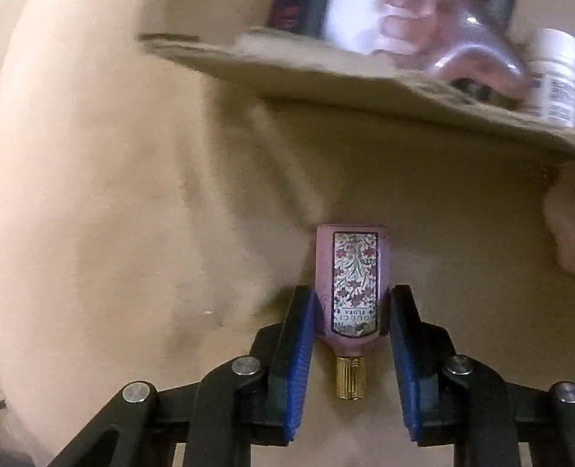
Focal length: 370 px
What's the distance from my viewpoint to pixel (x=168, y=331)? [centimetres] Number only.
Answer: 12.2
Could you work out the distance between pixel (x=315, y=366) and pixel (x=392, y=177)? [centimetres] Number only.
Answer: 6.8
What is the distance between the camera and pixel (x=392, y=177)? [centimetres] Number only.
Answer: 11.6
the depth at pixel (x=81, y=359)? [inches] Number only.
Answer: 4.9
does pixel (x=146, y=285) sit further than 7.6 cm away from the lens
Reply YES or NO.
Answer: YES
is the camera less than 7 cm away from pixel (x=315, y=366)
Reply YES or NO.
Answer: NO
